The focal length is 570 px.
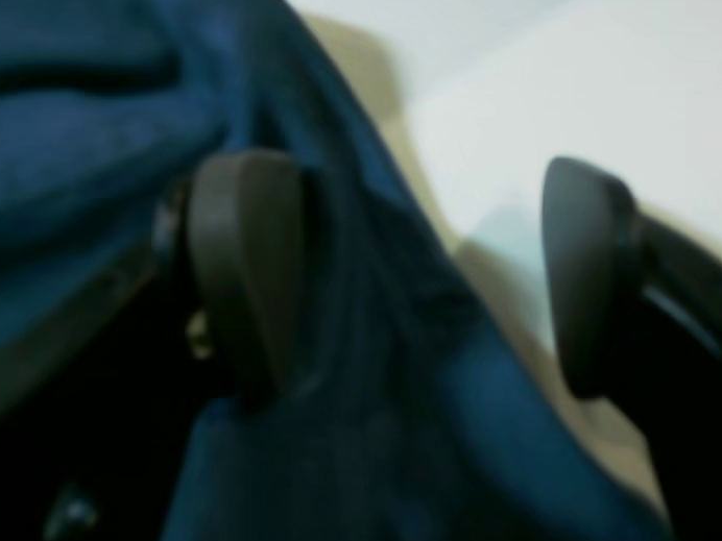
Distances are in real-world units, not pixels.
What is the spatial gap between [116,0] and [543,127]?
9.4cm

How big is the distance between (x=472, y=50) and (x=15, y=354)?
0.10 m

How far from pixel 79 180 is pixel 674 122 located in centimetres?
12.2

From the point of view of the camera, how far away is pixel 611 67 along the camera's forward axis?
11.9cm

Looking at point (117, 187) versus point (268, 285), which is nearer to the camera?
point (268, 285)

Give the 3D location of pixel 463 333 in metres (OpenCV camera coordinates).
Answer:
(0.019, 0.011, 0.102)

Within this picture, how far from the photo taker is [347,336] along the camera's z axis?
10.4cm

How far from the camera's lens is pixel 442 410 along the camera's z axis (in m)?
0.10

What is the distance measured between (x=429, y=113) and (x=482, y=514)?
0.265 feet

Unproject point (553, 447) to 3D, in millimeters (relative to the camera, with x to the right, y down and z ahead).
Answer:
(33, 30, 97)

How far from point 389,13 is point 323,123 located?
1.49 inches

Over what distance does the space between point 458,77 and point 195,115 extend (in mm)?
56

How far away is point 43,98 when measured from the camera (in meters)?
0.12

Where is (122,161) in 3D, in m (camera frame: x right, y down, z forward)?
(-0.046, -0.022, 0.116)

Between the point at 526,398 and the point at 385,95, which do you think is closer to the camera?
the point at 526,398

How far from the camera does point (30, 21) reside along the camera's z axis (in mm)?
123

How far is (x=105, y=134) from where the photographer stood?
118 mm

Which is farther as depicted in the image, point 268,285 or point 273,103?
point 273,103

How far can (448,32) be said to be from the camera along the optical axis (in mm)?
126

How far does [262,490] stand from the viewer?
10.1cm

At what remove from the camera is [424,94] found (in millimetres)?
125
